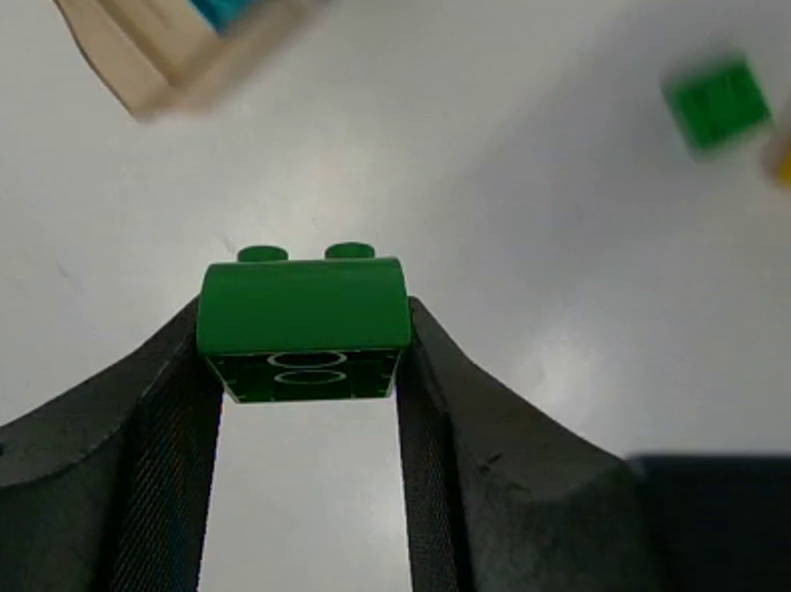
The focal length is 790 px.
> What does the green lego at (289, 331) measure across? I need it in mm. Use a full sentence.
The estimated width of the green lego at (289, 331) is 33 mm.
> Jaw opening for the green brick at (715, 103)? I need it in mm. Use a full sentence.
From the image, the width of the green brick at (715, 103) is estimated at 34 mm.
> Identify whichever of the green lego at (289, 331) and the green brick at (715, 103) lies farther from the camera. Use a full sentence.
Between the green lego at (289, 331) and the green brick at (715, 103), the object deeper in the scene is the green brick.
